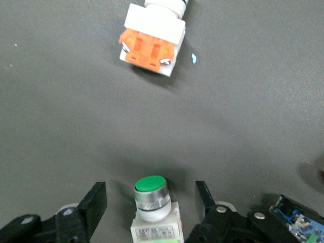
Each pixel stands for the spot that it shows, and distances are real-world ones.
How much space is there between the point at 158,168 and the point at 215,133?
0.057 metres

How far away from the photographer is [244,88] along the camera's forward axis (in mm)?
151

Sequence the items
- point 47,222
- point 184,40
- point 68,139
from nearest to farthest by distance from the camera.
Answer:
point 47,222 < point 184,40 < point 68,139

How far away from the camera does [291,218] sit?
0.143 metres

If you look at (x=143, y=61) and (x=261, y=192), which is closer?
(x=143, y=61)

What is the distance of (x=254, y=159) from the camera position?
160mm

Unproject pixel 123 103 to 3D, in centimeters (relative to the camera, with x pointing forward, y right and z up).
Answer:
(16.1, -3.3, 1.7)

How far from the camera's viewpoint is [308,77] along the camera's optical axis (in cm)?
14.6

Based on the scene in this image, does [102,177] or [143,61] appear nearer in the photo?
[143,61]

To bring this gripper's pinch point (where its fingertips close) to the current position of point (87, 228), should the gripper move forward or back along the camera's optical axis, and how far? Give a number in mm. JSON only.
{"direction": "back", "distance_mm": 47}

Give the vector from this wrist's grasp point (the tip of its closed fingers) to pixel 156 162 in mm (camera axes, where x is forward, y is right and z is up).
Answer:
(4, 4, 29)

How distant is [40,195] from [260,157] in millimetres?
200

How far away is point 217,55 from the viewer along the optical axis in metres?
0.149

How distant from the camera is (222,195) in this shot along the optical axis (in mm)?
168

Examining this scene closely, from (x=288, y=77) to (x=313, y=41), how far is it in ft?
0.096

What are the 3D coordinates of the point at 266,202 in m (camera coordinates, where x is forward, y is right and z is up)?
(0.166, 0.087, -0.068)

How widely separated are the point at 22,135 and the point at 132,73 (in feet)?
0.375

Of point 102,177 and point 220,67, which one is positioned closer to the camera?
point 220,67

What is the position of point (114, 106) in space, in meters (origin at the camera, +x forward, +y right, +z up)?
(0.162, -0.040, 0.015)

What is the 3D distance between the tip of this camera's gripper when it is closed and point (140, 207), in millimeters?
16

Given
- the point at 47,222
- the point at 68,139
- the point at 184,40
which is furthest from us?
the point at 68,139

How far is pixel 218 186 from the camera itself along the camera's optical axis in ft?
0.549

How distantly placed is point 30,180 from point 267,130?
0.213 m

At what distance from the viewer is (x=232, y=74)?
0.150 m

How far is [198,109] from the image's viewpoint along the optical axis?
157 millimetres

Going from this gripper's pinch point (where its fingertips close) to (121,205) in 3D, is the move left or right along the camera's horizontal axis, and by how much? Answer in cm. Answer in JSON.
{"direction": "left", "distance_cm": 2.8}

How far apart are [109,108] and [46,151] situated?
0.072m
